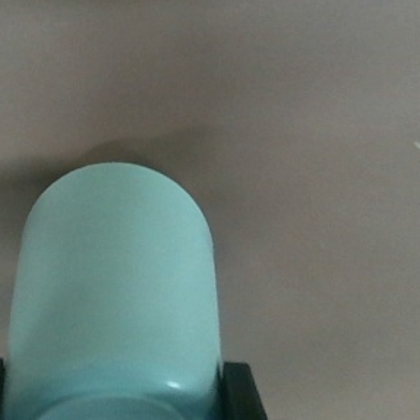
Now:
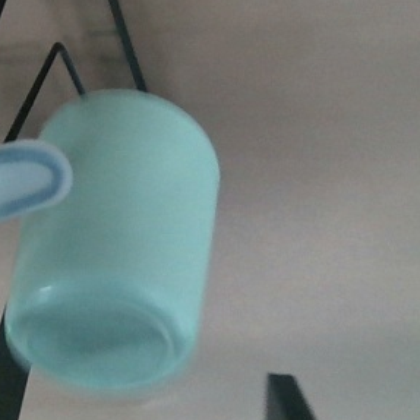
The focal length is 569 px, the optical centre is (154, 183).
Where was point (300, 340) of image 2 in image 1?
out of view
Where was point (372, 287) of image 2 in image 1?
out of view
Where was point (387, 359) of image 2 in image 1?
out of view
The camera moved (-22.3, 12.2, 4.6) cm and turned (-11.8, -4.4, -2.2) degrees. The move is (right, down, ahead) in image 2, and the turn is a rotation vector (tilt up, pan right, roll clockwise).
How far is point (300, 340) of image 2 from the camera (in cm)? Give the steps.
In image 1: out of view, so can't triangulate
Depth ≈ 42.0 cm
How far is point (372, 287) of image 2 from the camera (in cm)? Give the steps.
In image 1: out of view, so can't triangulate
Depth ≈ 38.1 cm
